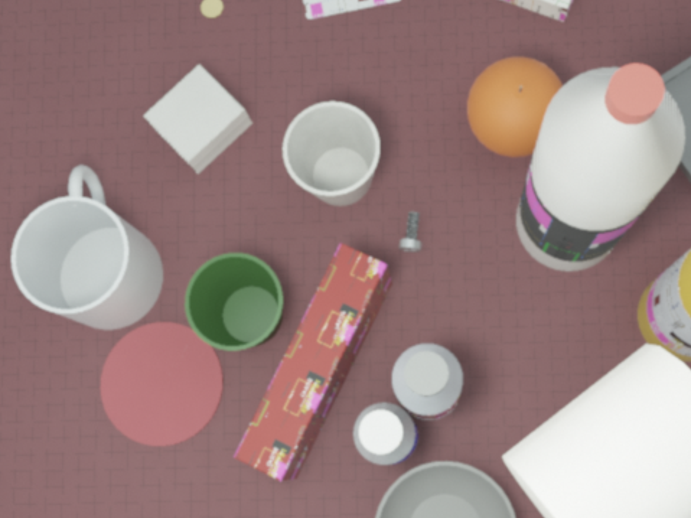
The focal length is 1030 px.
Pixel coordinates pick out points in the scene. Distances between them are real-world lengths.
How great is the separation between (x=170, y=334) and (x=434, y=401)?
26.4cm

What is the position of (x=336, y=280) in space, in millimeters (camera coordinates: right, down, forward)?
(-7, 17, 782)

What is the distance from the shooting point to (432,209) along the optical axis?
878mm

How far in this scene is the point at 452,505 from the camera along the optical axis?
82.5 cm

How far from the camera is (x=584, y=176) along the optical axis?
621 millimetres

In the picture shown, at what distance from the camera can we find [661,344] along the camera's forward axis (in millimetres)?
805

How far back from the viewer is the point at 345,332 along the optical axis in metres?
0.774

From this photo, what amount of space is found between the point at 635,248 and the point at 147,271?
1.330ft

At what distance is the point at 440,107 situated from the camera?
2.936ft

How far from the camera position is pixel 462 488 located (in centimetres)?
82.2

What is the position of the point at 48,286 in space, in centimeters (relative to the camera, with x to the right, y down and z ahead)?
(-24.6, 2.3, 85.9)

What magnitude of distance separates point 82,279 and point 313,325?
23.4 centimetres

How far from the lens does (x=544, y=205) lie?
0.712 meters

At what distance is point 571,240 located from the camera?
74.6 centimetres

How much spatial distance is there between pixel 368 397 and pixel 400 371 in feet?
0.427

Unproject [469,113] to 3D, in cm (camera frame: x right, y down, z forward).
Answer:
(10.2, -12.0, 84.4)
